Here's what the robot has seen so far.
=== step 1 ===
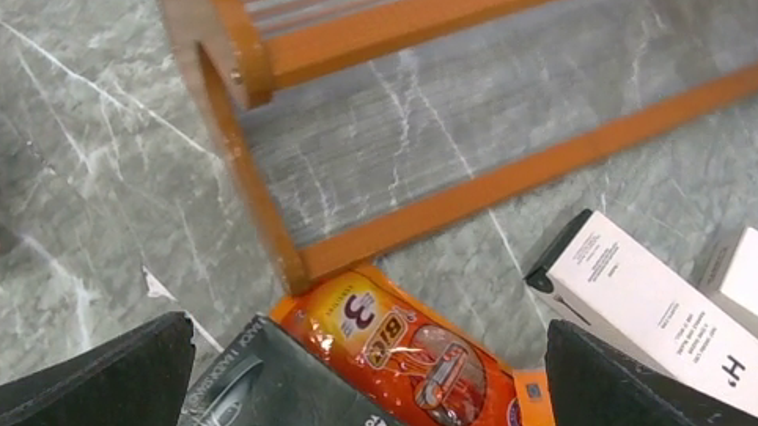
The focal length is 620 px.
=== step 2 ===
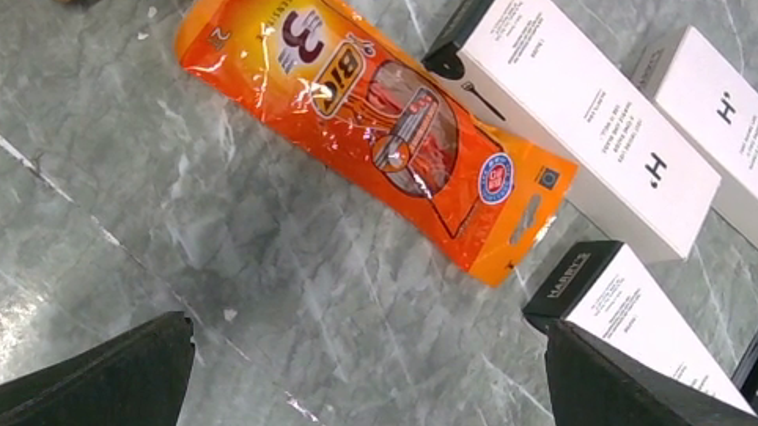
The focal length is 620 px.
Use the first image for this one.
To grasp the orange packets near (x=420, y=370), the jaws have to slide right.
